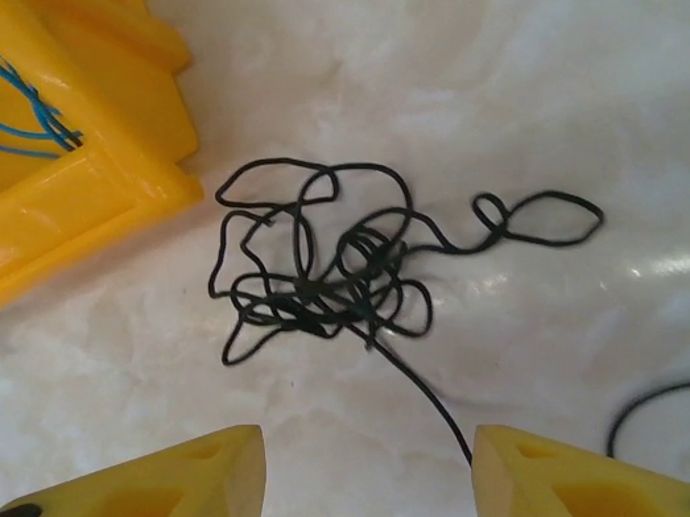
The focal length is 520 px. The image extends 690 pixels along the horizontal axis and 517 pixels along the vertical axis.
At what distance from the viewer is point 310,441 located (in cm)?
16.2

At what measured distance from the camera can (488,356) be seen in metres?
0.142

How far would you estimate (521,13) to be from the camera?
0.136 meters

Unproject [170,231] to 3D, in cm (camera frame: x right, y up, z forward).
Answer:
(-5.9, 0.9, 17.9)

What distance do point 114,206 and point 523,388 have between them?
0.121 meters

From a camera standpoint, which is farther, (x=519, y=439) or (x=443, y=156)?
(x=443, y=156)

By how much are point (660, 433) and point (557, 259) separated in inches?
1.98

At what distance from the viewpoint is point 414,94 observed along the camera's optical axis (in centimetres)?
14.7

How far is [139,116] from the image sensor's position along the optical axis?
0.455 ft

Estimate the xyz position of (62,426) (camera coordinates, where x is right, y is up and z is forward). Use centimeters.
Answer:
(-10.7, -6.4, 20.0)

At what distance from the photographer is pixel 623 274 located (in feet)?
0.423

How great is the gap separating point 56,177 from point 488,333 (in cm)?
12.3

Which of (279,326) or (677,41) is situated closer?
(677,41)

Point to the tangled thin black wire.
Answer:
(319,269)

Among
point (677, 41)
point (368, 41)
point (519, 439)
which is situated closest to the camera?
point (519, 439)

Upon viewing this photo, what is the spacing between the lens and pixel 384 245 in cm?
15.0

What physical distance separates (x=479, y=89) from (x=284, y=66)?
6.1 cm

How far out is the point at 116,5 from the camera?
13.9 centimetres
